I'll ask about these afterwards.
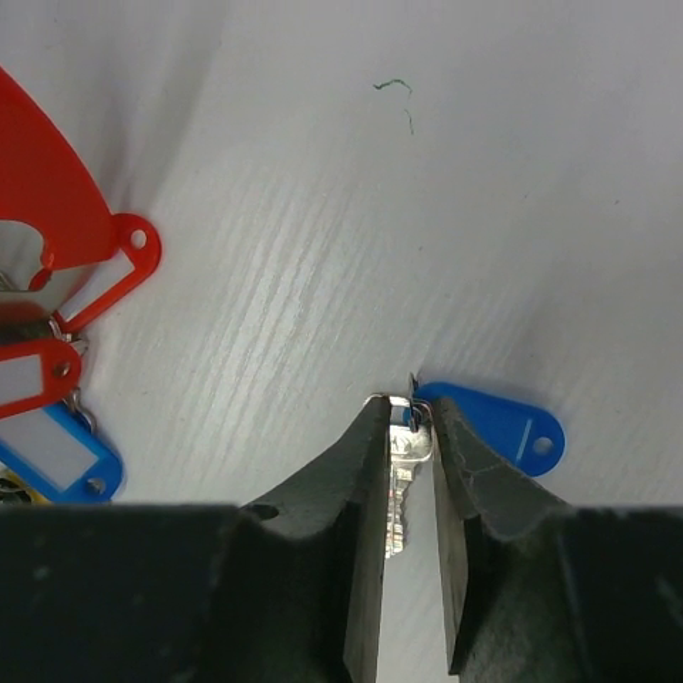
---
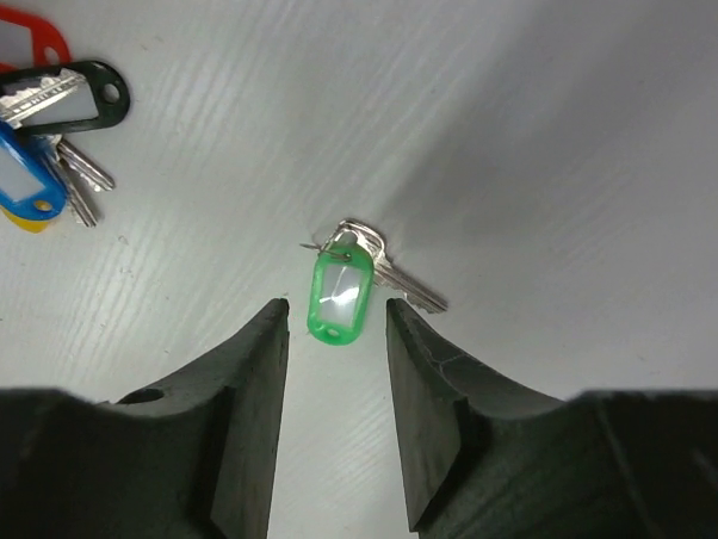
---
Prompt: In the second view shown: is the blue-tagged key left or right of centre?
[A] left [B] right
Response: A

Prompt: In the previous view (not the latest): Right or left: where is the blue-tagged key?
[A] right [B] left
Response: A

